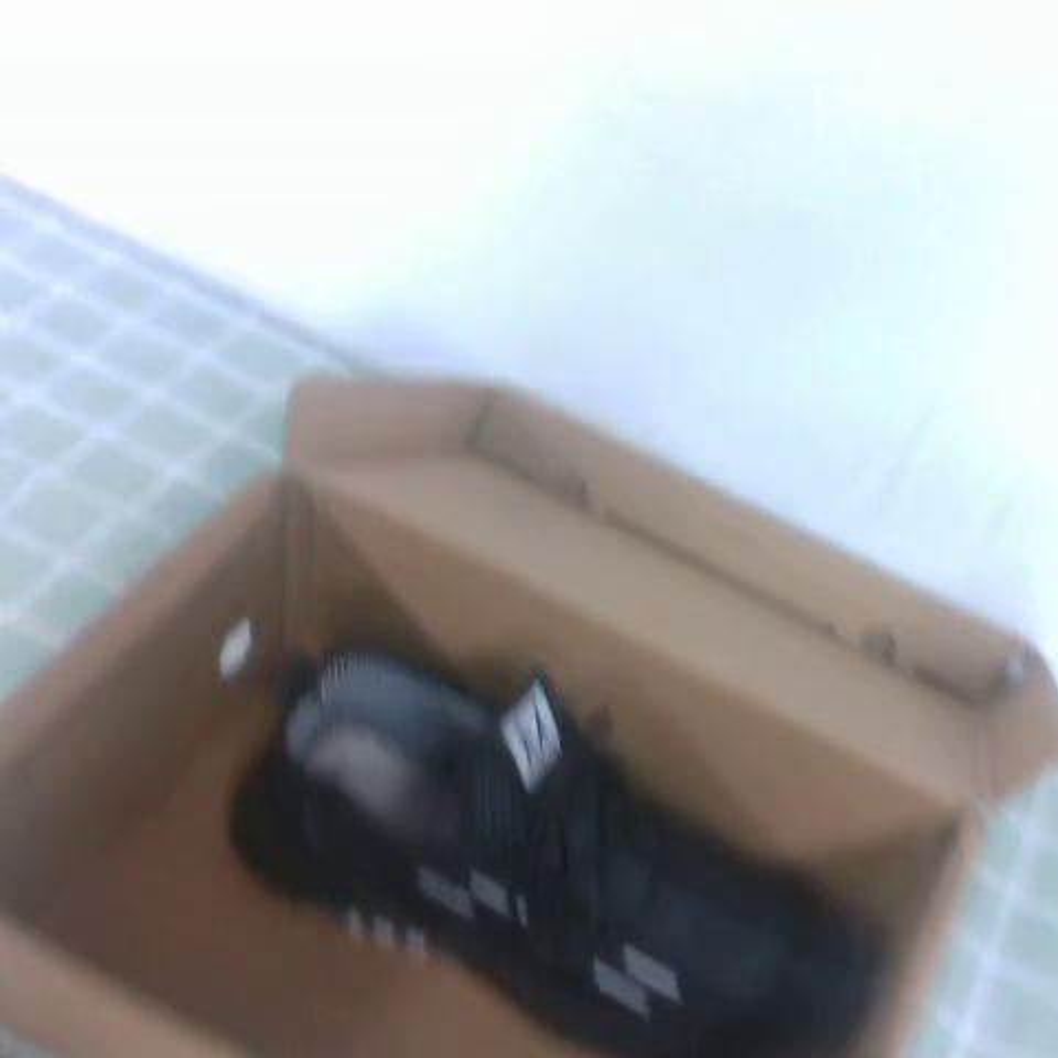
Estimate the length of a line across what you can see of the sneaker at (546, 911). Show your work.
Real size ≈ 9.9 cm
Edge pixels: (507, 991), (618, 766)
Apparent size = √((618 - 507)² + (991 - 766)²) = 251 px
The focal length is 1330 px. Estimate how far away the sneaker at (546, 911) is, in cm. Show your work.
Depth = focal length · real size / apparent size = 1330 · 9.9 / 251 = 52.5 cm
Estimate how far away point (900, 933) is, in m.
0.55
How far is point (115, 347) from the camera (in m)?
0.81
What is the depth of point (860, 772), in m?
0.54
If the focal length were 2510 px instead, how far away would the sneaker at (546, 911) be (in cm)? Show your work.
Depth = focal length · real size / apparent size = 2510 · 9.9 / 251 = 99.0 cm
